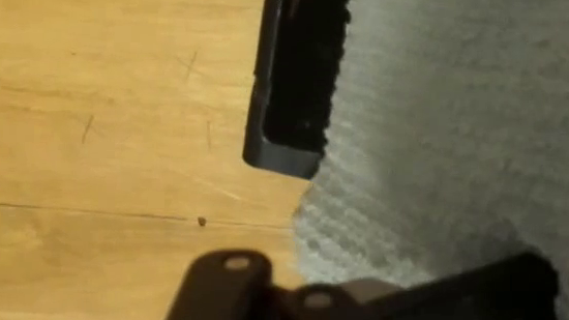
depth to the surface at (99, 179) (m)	0.424
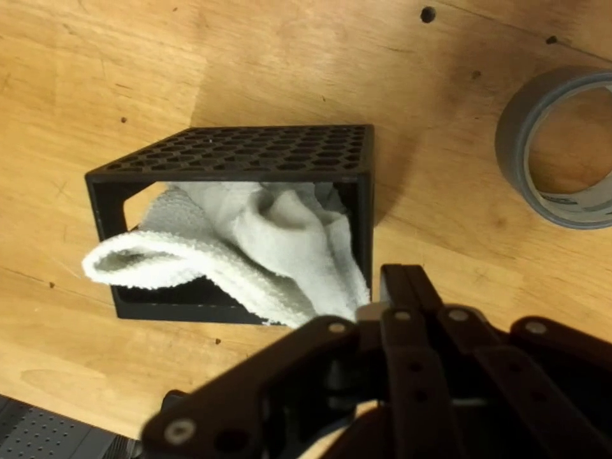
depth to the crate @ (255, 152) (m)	0.255
